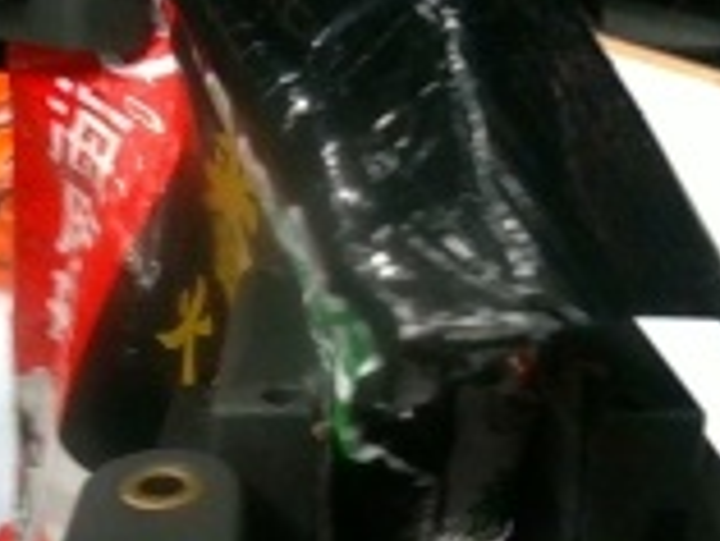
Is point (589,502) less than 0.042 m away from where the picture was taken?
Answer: No.
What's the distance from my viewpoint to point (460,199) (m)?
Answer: 0.074 m.
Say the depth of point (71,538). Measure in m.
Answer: 0.064 m.
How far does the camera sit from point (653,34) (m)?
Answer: 1.759 m.
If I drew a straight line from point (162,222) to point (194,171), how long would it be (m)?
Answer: 0.011 m.
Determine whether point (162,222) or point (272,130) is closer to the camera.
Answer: Point (272,130).
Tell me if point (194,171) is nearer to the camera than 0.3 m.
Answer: Yes.
